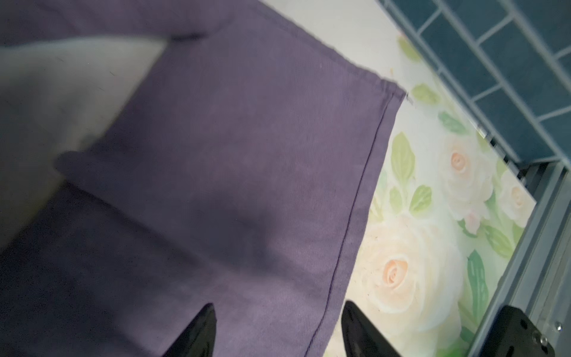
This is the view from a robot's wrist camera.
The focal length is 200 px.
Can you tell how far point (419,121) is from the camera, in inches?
9.0 inches
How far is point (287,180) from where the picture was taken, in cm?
17.4 centimetres
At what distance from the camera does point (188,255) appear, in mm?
146 millimetres
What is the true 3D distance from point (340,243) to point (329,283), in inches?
1.3 inches
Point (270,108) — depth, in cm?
18.0 centimetres
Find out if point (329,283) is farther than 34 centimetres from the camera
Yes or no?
no
